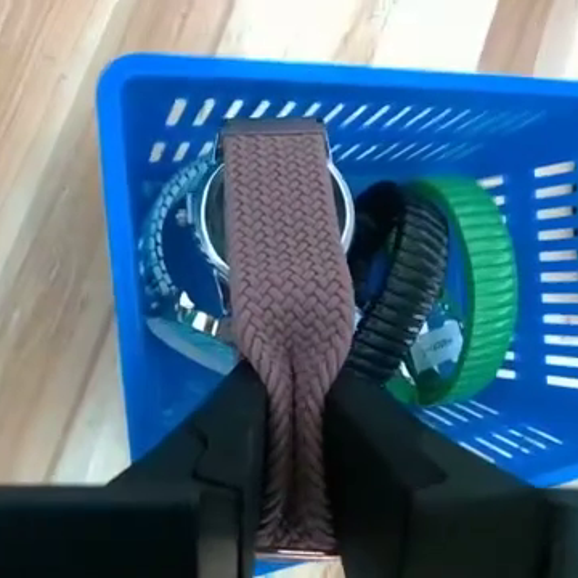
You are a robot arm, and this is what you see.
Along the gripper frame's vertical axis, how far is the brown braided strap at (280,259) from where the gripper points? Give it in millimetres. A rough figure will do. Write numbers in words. Up: twenty-eight millimetres
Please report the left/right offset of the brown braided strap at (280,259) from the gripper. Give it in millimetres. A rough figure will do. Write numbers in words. Left: three millimetres
